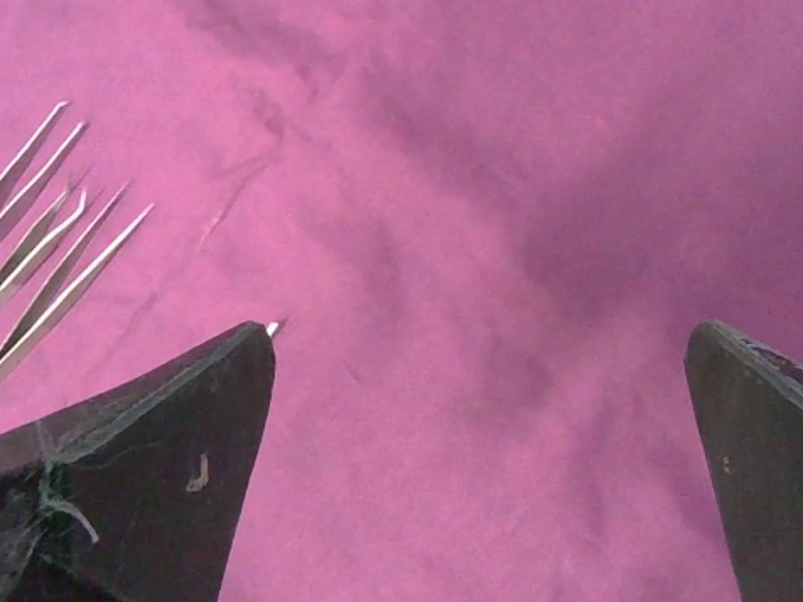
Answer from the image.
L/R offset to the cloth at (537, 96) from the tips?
Looks like 2.1 cm to the right.
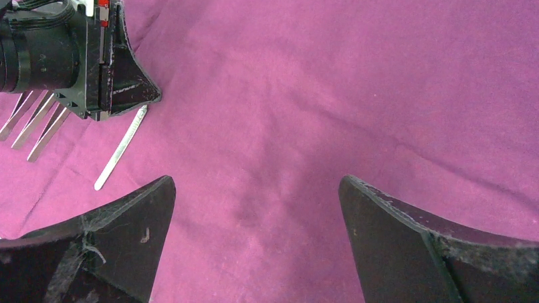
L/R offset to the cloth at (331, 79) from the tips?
Looks like 7.7 cm to the right.
